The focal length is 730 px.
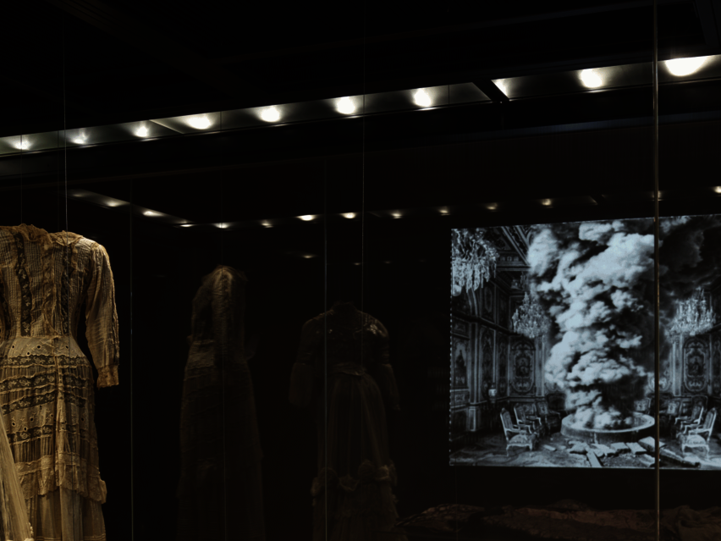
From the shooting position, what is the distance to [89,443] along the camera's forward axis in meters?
2.24

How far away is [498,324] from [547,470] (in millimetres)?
344

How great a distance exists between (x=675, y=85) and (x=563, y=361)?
0.69 m

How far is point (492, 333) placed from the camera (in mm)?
1627

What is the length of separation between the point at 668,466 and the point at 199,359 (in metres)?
1.19

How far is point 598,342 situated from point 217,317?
3.14 feet

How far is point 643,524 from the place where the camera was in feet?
4.54

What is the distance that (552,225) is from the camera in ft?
5.26

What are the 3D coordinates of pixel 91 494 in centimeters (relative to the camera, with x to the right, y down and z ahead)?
(-72, 63, 217)

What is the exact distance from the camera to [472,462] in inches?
62.2

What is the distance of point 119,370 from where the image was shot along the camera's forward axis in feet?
7.05

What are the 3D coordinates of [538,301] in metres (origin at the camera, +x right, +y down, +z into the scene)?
(0.40, 0.07, 1.59)

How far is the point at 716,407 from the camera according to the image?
61.4 inches

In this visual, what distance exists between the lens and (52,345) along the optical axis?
2.40 m

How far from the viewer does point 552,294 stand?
157cm

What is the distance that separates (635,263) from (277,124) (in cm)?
91

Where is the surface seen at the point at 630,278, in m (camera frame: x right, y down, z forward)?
(0.58, 0.01, 1.50)

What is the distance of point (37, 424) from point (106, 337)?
1.51 ft
